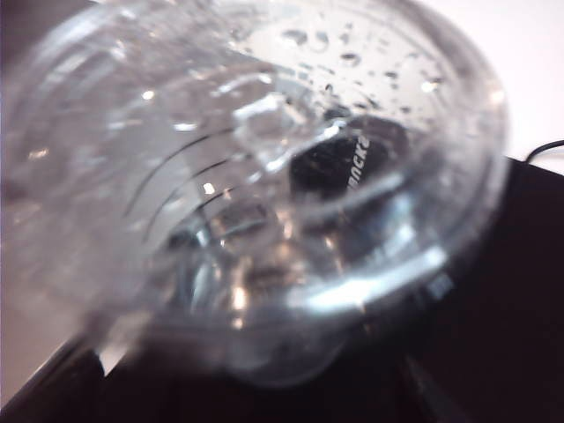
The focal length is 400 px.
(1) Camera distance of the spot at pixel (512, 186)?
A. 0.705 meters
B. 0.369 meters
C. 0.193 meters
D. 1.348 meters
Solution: C.
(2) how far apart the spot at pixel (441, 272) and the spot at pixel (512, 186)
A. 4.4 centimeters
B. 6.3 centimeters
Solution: B.
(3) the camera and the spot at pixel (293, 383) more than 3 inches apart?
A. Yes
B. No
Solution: A.
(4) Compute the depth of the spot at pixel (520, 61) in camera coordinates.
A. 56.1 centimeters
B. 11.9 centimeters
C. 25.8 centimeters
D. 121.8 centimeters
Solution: C.
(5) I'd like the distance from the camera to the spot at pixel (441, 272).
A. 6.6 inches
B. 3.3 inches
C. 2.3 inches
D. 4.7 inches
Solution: A.
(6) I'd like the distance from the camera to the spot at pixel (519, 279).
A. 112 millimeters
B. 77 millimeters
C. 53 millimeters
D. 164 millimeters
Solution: D.
